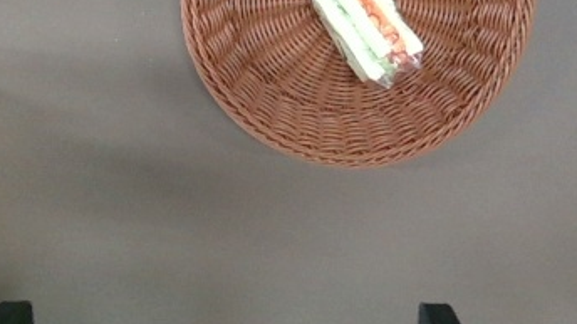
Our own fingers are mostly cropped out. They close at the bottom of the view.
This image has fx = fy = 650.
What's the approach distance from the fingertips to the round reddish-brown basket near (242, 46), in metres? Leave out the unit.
0.44
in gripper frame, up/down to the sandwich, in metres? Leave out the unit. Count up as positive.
0.07
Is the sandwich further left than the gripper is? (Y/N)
N
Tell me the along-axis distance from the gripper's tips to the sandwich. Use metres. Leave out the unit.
0.36
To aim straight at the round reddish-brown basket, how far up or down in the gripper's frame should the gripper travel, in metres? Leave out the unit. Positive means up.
0.03
